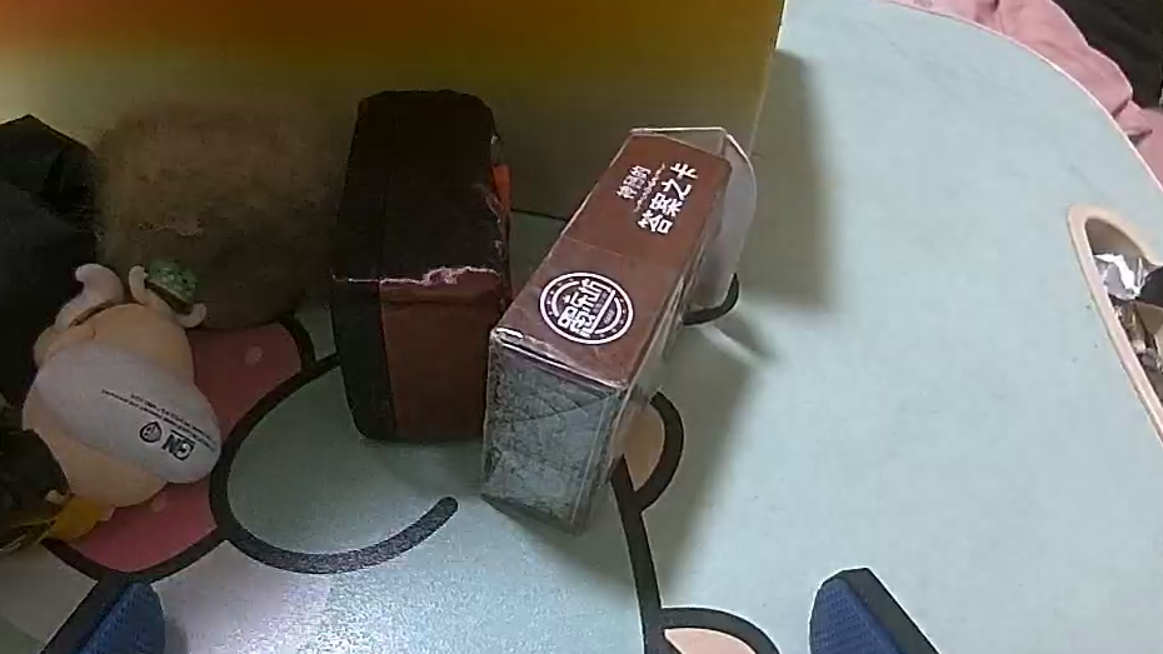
Planning a pinch grasp on the small dark carton seen at x=574, y=352: how wide is it (millimetres)? Tell me briefly.
Answer:
21 mm wide.
what is distance of the small dark carton seen at x=574, y=352 to the camera
Answer in millimetres. Tell me briefly.
Answer:
Depth: 99 mm.
Longest visible extent of the small dark carton seen at x=574, y=352 (millimetres)? Tell me briefly.
Answer:
Around 69 mm, longest side.
